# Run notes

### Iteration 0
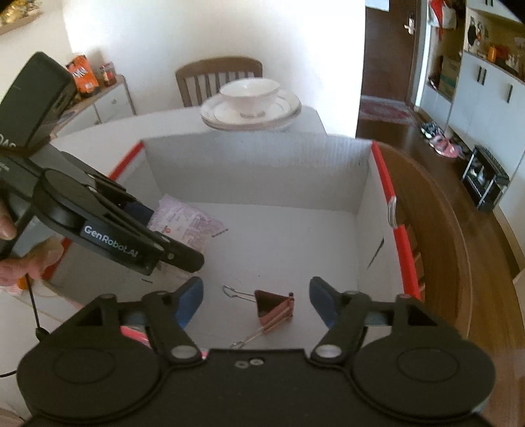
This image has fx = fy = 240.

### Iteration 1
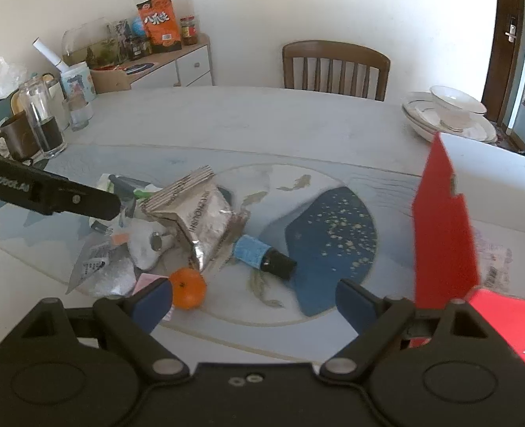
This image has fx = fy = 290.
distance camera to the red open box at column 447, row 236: 20.3 centimetres
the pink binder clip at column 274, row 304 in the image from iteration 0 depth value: 18.2 centimetres
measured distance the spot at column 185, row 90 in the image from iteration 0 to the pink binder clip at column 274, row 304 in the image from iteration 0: 124.7 centimetres
